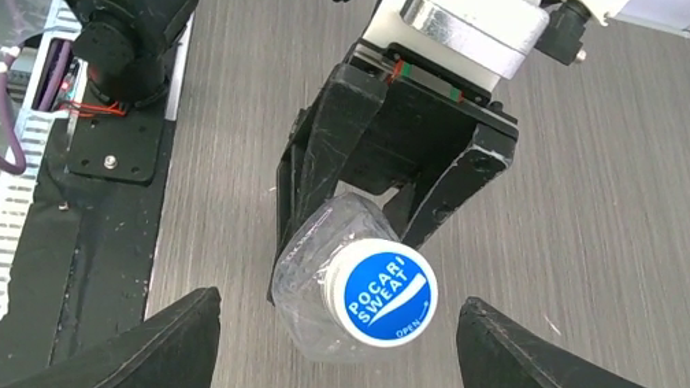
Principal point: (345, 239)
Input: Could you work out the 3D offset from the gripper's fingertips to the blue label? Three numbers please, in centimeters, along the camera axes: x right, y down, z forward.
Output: 1.4, -0.4, -0.7
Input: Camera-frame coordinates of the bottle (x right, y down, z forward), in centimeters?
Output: 0.2, 1.5, 14.3
